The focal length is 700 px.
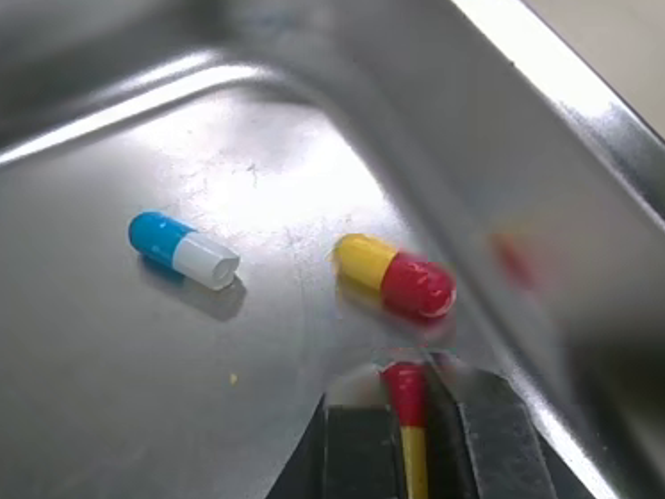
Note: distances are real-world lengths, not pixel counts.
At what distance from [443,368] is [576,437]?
0.074 feet

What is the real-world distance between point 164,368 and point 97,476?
0.018 meters

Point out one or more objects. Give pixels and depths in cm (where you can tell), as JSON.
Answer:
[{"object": "blue-white capsule", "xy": [182, 248], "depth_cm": 11.3}, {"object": "red-yellow capsule", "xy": [410, 437]}]

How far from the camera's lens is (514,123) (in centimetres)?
10.7

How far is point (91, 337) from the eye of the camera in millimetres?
109

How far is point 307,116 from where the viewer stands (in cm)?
13.3

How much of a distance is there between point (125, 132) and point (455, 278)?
67mm

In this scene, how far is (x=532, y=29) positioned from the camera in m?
0.110

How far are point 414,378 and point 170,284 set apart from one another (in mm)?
42

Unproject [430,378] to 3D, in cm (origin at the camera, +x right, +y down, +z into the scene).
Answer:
(1.3, 1.8, 9.4)

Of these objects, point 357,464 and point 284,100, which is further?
point 284,100

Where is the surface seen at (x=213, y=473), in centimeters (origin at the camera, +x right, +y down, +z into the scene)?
(-1.7, 3.1, 9.5)

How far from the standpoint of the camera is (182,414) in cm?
10.1

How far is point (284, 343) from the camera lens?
106mm

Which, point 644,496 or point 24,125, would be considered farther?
point 24,125

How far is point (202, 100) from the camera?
0.451 feet

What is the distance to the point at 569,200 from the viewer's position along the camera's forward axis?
0.100 m

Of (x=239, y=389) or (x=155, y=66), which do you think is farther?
(x=155, y=66)
